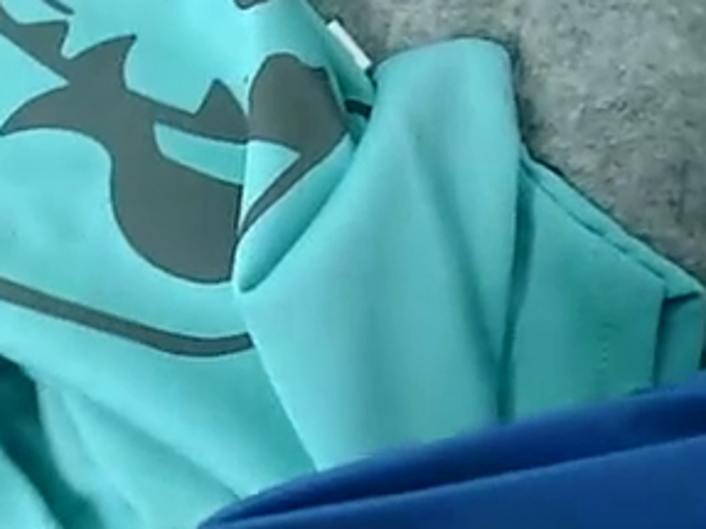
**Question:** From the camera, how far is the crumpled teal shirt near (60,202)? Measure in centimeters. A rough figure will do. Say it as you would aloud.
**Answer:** Twenty-two centimetres

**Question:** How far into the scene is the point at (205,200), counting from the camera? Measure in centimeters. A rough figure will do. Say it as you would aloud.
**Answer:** Twenty-two centimetres

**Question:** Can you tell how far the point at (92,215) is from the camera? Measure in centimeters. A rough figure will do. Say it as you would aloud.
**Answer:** Twenty-two centimetres

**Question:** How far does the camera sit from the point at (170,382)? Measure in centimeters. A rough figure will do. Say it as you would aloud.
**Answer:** Twenty-one centimetres

